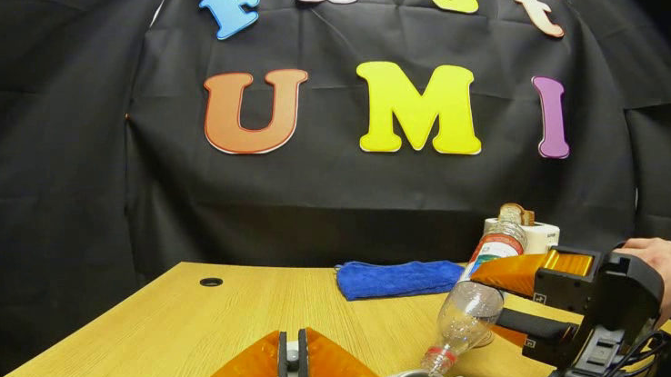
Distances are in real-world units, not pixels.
how far the spot at pixel 250,126 from the spot at pixel 496,130 28.5 inches
From the spot at pixel 224,261, how far is the spot at pixel 178,91? 25.0 inches
Ranking the spot at pixel 191,39 and the spot at pixel 220,340 by distance from the camera, which comes out farther? the spot at pixel 191,39
What's the as-the-crow-flies distance from the spot at pixel 220,340 to the spot at pixel 191,39? 40.8 inches
Give me the range from the camera to the spot at pixel 178,91. 30.7 inches
Tell me how far into the scene the spot at pixel 496,130 sits, measured from the camera. 29.4 inches
What distance separates the spot at pixel 224,261 from the camera? 30.5 inches
camera to the spot at pixel 195,233 distance pls 30.5 inches
